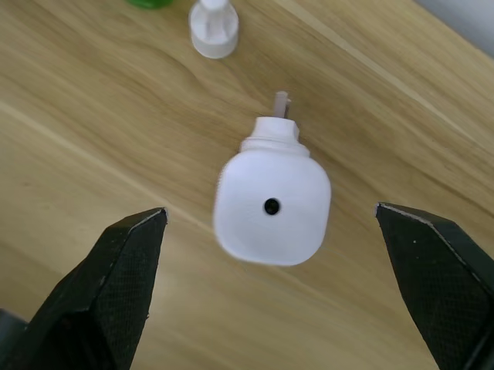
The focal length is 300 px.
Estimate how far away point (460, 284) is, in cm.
6.2
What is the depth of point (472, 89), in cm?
19.8
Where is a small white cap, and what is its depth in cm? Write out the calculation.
Location: (214, 28)
Endpoints: (190, 29), (238, 29)
Apparent size = 238 - 190 = 48 px
True size ≈ 2.7 cm
Distance from the camera = focal length * true size / apparent size = 300 * 2.7 / 48 = 16.9 cm
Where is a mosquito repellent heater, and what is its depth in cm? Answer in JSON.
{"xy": [272, 205], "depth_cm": 12.6}
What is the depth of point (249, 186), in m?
0.125
